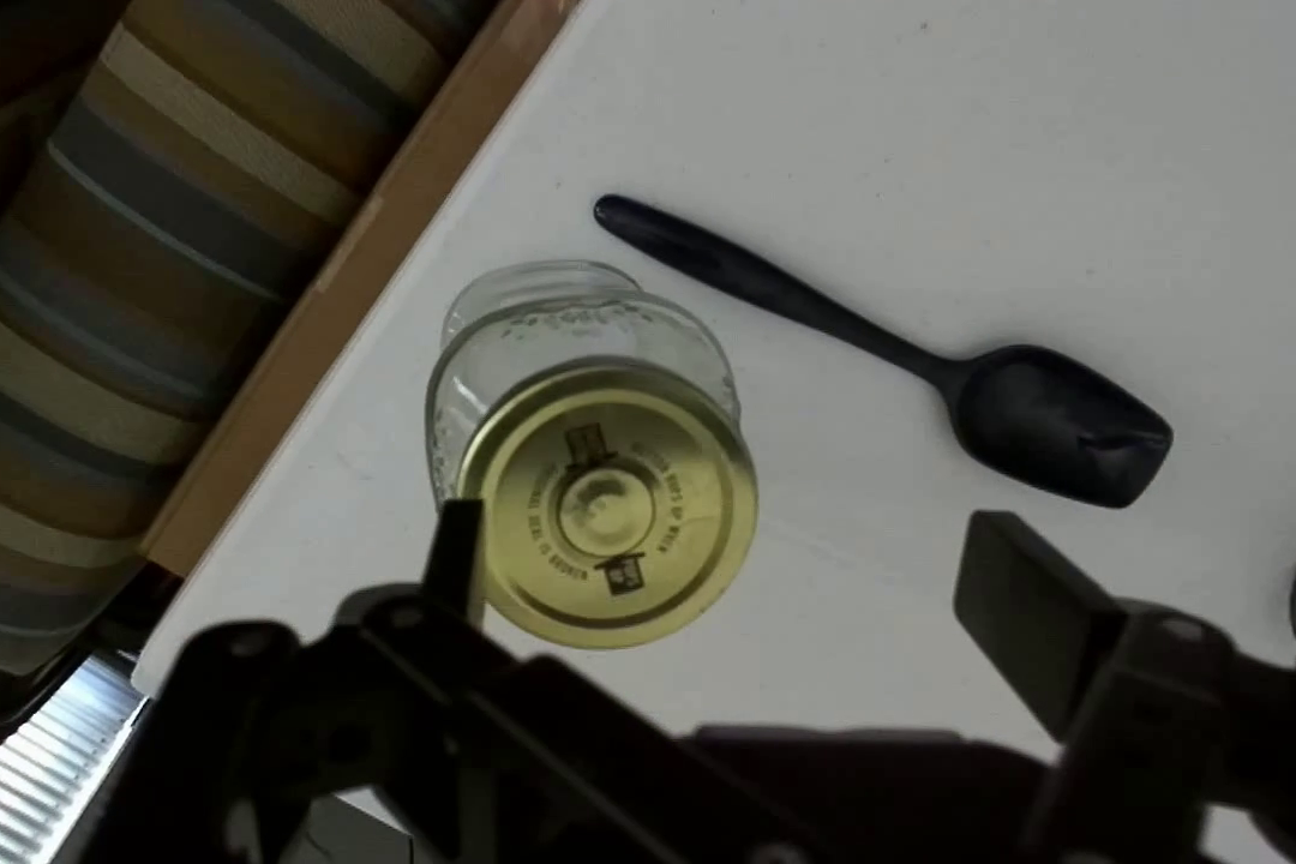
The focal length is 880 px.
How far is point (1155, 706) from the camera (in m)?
0.09
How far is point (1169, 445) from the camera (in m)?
0.35
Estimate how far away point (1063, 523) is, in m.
0.40
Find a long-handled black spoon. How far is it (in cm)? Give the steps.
Position in the image: (911, 358)
Endpoints: (594, 208), (1156, 472)
Size in pixels = sqrt((1156 - 594)^2 + (472 - 208)^2) = 621 px
Real size ≈ 24.7 cm
Distance = focal length * real size / size in pixels = 880 * 24.7 / 621 = 35.0 cm
